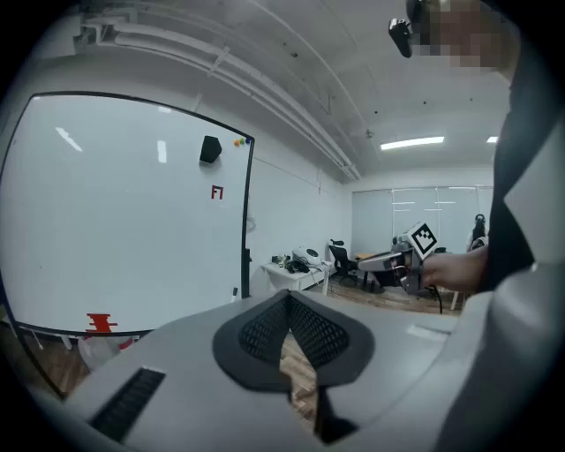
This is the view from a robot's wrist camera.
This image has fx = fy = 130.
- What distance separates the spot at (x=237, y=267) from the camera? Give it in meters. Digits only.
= 0.60
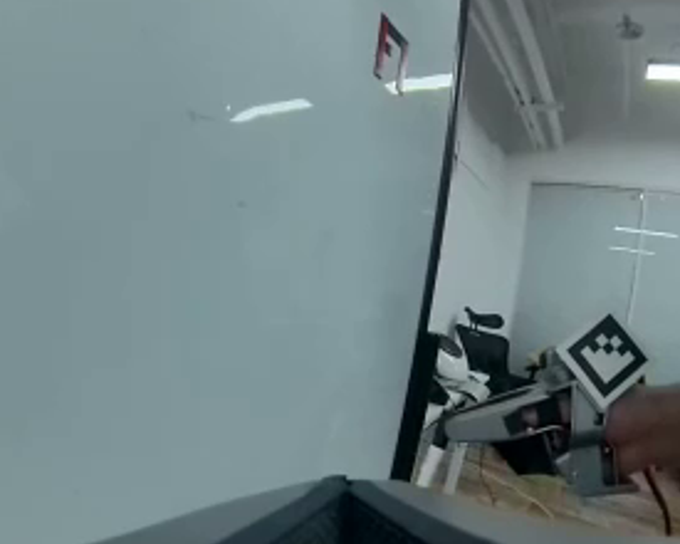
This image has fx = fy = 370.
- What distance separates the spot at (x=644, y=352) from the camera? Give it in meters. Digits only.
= 0.26
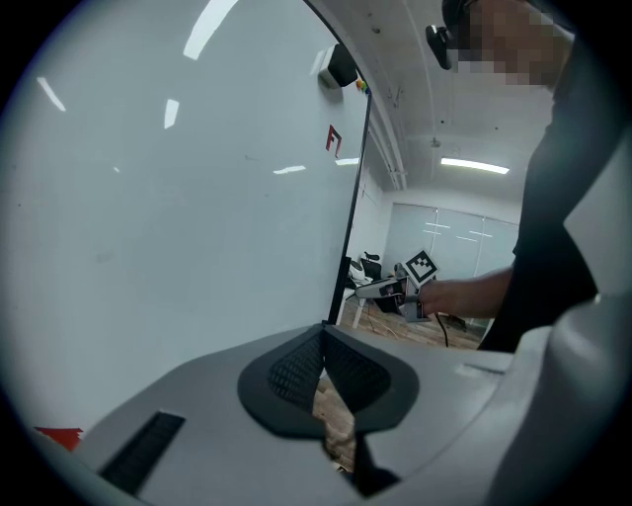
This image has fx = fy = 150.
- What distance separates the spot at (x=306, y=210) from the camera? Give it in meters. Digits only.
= 0.25
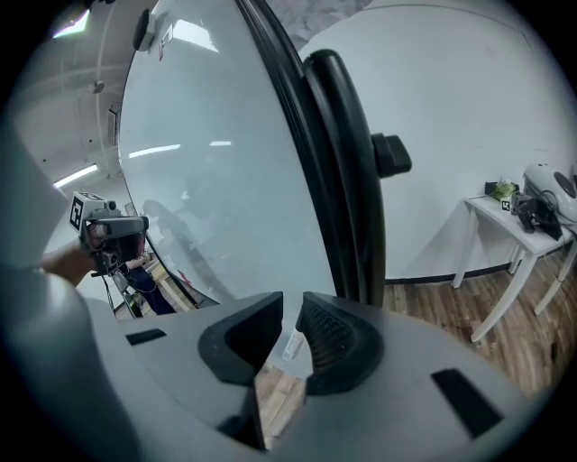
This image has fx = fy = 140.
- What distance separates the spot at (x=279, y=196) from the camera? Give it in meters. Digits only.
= 0.10
